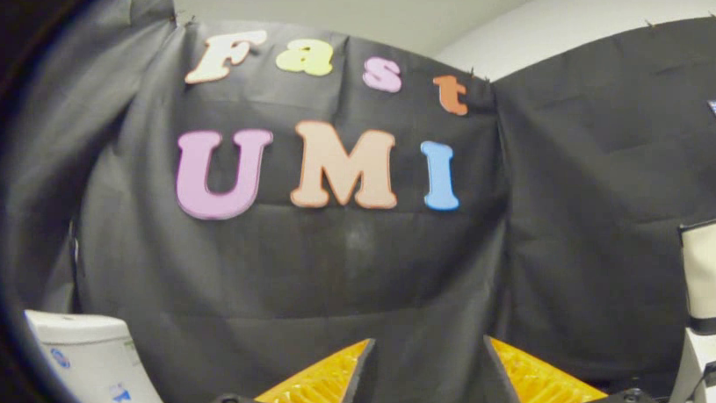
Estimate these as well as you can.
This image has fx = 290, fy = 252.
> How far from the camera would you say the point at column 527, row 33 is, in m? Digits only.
1.356
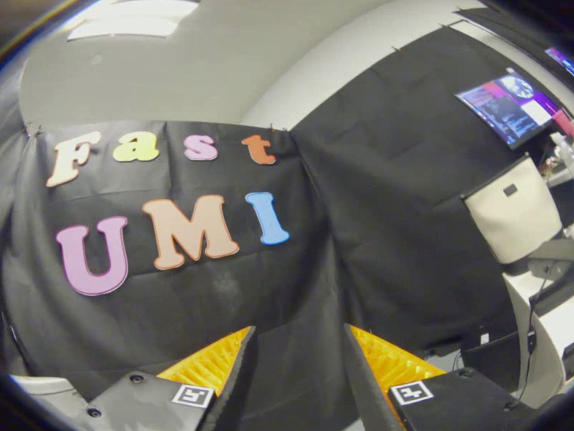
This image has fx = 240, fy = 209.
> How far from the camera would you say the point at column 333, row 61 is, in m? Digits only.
1.495
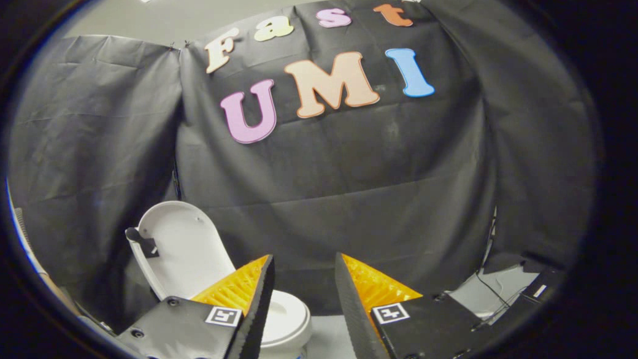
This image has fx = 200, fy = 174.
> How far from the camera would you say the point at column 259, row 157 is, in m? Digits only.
0.859
